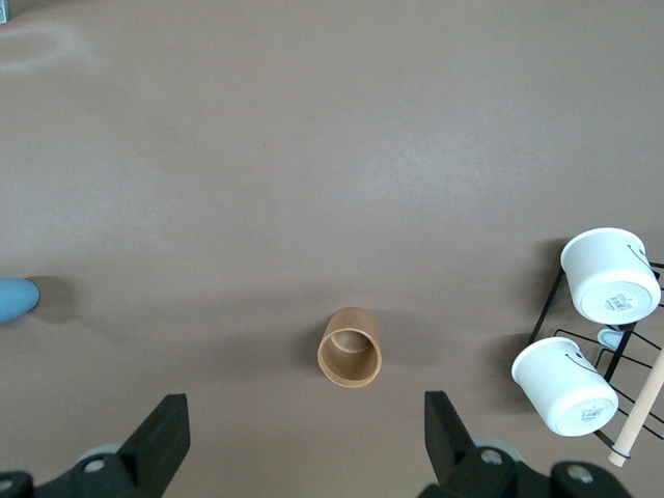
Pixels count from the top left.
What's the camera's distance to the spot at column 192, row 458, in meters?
Around 0.680 meters.
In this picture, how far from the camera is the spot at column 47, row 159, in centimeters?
Around 65.6 centimeters.
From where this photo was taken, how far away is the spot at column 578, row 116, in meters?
Around 0.585 meters.
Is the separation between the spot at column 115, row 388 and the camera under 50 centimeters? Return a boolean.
False
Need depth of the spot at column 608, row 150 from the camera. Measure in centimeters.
Around 58.5 centimeters.
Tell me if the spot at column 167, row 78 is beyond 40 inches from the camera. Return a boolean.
False
